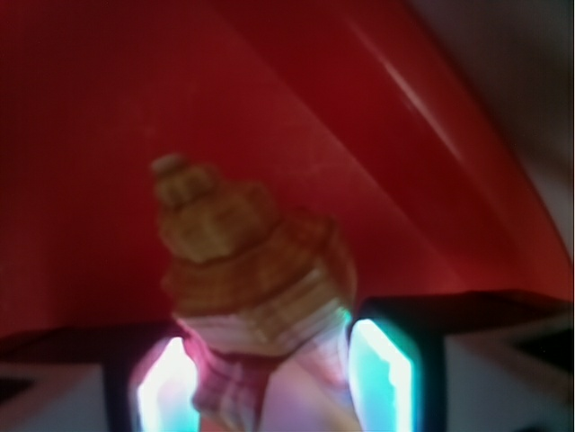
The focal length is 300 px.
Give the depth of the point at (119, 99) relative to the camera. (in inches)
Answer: 3
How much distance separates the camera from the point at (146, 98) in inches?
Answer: 3
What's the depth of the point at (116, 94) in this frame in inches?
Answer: 3
